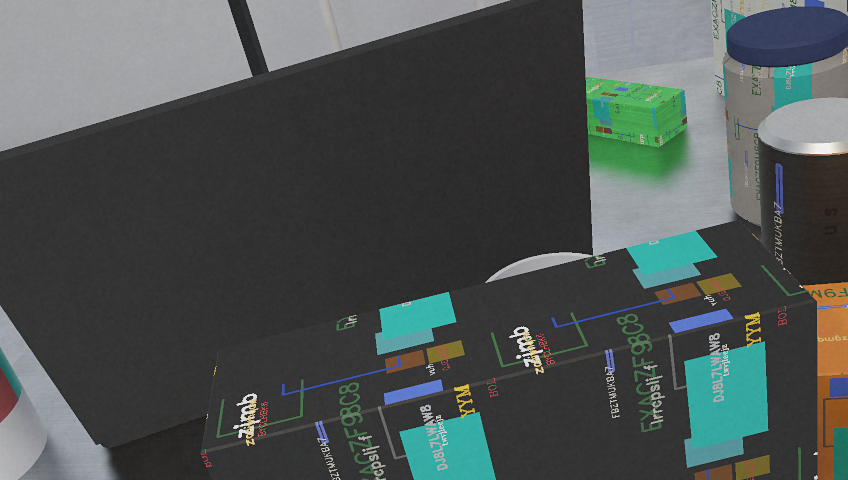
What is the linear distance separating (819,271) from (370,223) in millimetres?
252

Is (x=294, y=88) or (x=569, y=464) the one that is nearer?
(x=569, y=464)

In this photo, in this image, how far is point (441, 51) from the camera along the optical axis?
0.457 m

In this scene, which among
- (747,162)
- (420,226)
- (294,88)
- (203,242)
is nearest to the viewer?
(294,88)

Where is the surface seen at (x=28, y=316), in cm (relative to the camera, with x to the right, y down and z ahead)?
(-21.6, 4.2, 48.0)

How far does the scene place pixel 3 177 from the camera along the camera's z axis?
42.6 centimetres

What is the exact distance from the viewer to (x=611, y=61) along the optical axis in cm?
193.5

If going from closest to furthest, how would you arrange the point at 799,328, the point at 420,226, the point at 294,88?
the point at 799,328 → the point at 294,88 → the point at 420,226

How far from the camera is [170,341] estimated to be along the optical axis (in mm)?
521

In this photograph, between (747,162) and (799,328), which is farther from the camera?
(747,162)

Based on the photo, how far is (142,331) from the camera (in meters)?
0.510

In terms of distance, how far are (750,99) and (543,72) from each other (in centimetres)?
16.7

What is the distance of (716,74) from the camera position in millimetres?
818

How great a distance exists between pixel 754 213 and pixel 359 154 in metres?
0.295

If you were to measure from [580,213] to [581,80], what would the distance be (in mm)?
97

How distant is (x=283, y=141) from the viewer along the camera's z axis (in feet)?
1.513

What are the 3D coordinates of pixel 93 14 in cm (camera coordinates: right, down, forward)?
(-138.5, -94.5, 367.6)

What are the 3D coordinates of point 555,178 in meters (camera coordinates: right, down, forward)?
(0.080, -0.037, 0.534)

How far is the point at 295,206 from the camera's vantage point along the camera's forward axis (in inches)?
19.23

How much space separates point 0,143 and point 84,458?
12.387ft

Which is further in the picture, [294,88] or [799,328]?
[294,88]

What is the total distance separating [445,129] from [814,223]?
0.204 metres

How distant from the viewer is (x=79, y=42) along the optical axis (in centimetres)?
372.4
